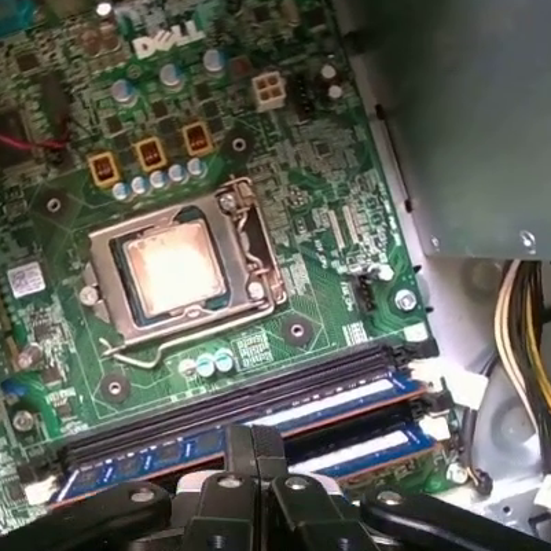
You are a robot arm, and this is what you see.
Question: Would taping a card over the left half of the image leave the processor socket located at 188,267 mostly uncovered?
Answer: no

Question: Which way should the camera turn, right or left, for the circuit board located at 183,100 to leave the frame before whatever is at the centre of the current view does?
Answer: right

